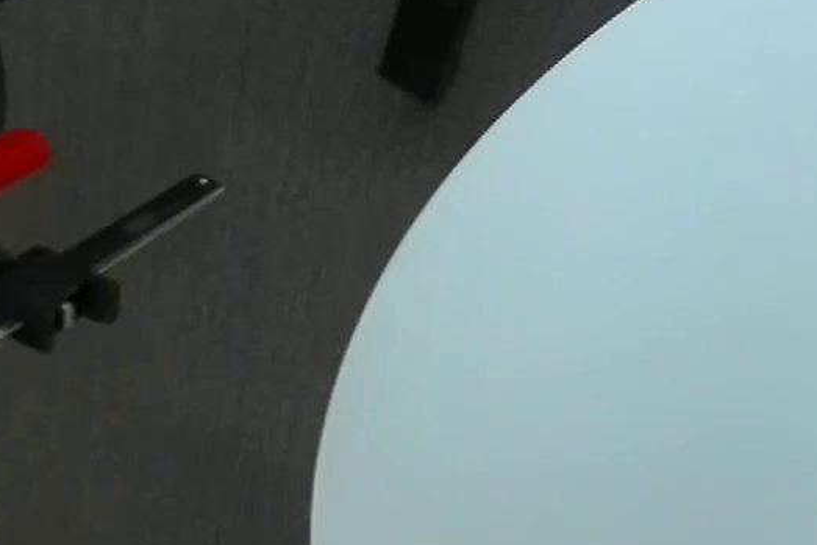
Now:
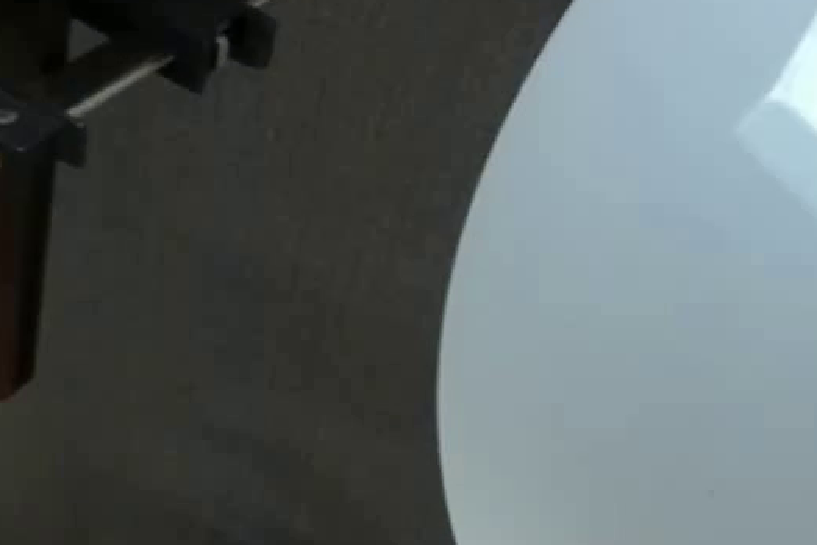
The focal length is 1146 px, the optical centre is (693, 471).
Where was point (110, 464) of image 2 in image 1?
out of view
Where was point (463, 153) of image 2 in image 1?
hidden
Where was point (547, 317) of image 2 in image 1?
[404, 516]
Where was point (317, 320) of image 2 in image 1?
[260, 479]
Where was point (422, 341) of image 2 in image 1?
hidden
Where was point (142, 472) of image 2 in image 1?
out of view
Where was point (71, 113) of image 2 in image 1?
out of view
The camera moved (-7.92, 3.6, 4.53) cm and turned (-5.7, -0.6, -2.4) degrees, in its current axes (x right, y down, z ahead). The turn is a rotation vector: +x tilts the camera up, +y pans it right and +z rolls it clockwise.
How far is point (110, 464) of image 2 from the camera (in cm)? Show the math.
Match in image 1: out of view, so can't triangulate
Depth by eye: about 206.5 cm
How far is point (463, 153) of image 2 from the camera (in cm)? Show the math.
Match in image 1: hidden, so can't triangulate
Depth by eye: about 145.6 cm
